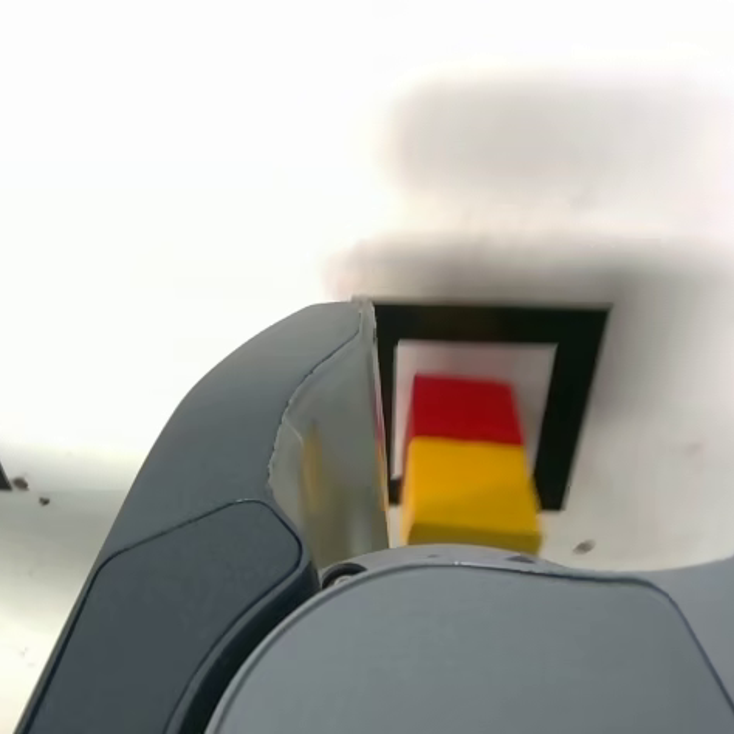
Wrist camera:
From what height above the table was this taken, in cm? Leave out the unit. 20.6
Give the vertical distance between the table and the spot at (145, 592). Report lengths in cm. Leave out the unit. 16.5
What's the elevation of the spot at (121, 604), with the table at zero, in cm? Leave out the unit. 16.7
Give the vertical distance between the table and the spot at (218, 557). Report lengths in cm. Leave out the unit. 16.1
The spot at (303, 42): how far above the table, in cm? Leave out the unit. 0.0
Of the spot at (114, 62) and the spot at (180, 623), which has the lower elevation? spot at (114, 62)
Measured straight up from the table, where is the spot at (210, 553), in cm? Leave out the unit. 16.0
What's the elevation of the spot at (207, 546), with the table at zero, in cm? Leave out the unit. 15.9
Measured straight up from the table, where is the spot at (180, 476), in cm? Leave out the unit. 14.8
